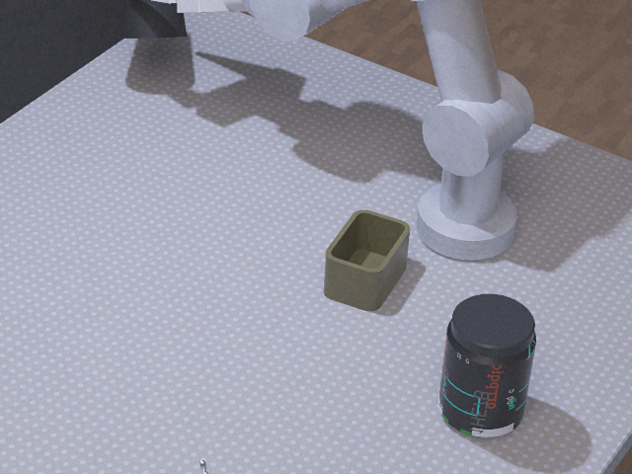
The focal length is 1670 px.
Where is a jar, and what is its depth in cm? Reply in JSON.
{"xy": [487, 365], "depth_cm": 157.0}
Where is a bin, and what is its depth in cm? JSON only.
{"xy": [366, 260], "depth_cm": 183.9}
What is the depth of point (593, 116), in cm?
345.0
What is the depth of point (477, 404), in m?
1.603
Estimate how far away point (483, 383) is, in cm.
158.5
